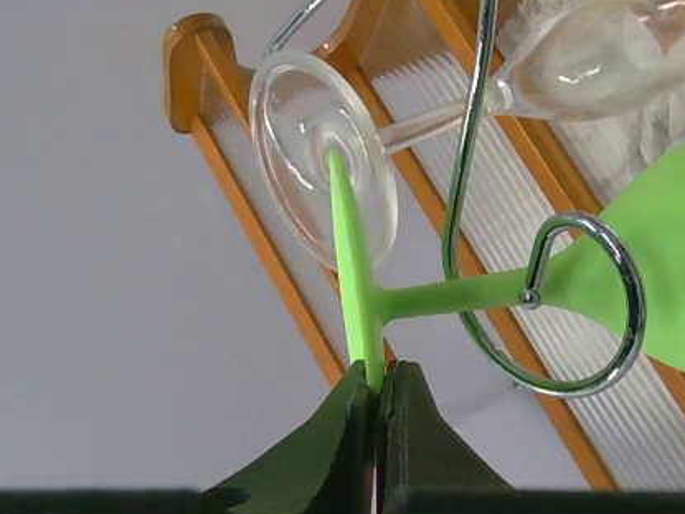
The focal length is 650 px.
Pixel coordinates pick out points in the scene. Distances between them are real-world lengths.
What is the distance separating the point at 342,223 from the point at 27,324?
472 millimetres

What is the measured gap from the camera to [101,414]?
58.4 cm

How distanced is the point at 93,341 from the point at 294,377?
19.5cm

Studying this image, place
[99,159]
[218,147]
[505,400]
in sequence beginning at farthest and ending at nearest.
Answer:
[505,400] → [99,159] → [218,147]

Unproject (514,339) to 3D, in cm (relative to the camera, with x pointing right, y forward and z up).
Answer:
(12.8, 46.8, -6.1)

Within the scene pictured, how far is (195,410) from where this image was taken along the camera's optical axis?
0.623 m

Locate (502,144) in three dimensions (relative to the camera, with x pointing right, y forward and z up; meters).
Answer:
(0.135, 0.539, 0.094)

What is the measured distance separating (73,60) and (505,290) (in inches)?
18.78

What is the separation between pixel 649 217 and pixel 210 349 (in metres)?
0.522

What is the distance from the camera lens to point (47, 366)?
0.557m

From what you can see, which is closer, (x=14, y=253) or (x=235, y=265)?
(x=14, y=253)

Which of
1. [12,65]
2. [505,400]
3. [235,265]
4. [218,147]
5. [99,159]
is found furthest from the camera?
[505,400]

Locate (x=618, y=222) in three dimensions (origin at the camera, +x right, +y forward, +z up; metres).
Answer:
(0.067, 0.151, 0.008)

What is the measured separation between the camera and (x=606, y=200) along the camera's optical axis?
0.545 metres

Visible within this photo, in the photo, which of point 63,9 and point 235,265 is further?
point 235,265

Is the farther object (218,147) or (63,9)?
(63,9)

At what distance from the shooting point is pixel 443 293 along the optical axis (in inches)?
5.95

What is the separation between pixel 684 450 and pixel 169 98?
50.6 cm

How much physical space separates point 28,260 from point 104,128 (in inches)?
4.74

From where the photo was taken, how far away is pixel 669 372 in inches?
13.61

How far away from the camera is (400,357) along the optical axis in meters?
0.728

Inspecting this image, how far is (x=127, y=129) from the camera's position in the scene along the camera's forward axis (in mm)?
556

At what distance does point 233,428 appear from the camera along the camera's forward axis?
2.112 ft
